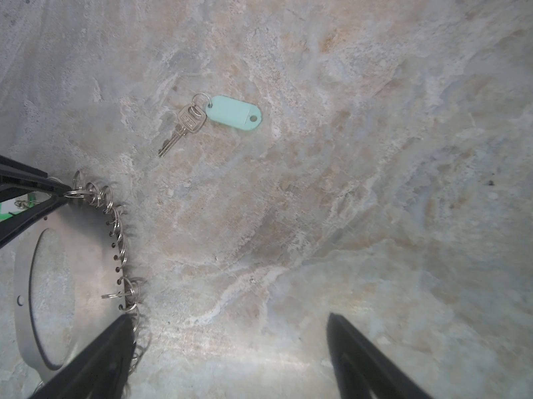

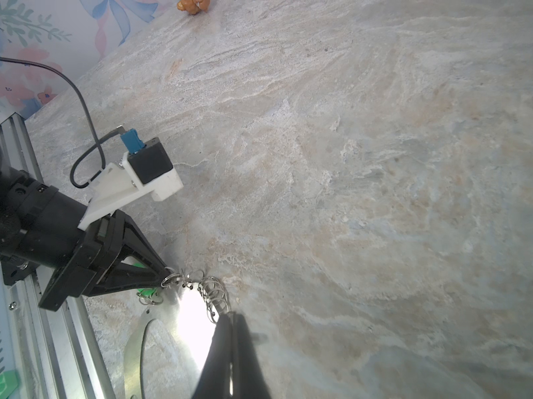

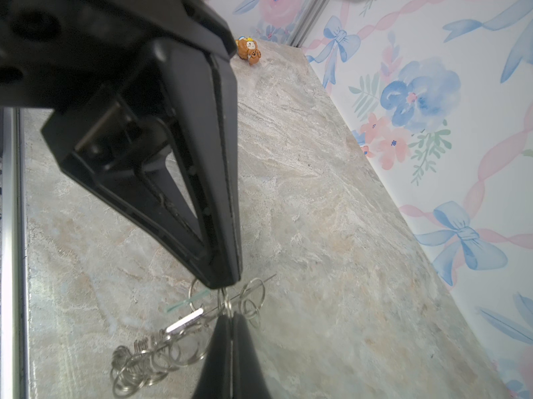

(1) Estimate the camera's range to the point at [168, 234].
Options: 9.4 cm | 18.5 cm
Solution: 9.4 cm
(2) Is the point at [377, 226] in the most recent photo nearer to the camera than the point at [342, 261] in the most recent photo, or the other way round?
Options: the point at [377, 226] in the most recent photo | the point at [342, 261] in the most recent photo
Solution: the point at [342, 261] in the most recent photo
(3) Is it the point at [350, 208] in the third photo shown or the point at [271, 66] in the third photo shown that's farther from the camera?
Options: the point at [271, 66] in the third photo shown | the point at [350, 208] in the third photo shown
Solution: the point at [271, 66] in the third photo shown
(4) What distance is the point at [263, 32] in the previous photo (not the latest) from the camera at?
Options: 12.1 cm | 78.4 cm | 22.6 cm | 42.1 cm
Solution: 42.1 cm
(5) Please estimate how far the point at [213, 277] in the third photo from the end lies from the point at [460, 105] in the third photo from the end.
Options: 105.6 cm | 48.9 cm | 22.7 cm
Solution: 22.7 cm
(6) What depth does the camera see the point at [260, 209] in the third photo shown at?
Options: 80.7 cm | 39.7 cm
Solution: 39.7 cm
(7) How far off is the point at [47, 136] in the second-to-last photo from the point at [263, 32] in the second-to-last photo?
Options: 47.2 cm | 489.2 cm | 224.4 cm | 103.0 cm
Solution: 47.2 cm
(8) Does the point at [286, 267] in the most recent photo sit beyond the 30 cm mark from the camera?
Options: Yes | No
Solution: Yes
